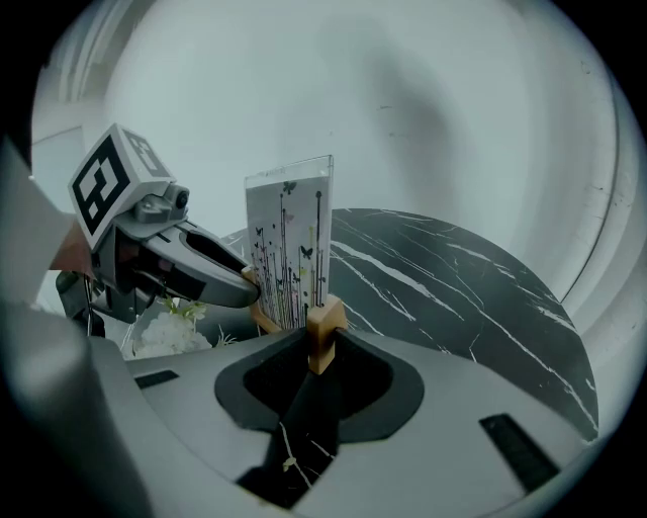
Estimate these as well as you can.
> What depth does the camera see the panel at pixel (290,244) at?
4.4 in.
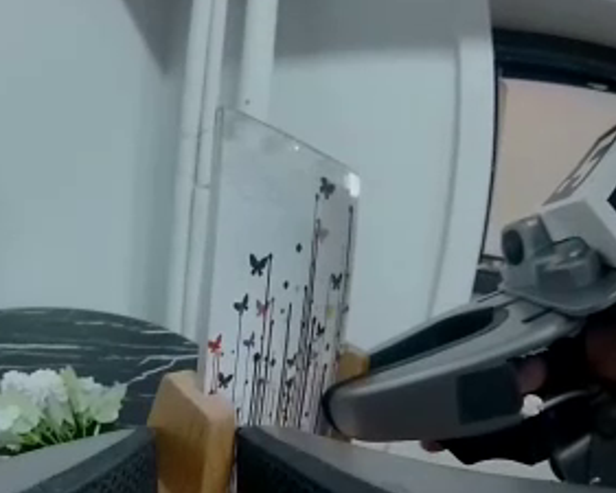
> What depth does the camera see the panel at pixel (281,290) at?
4.8 in.
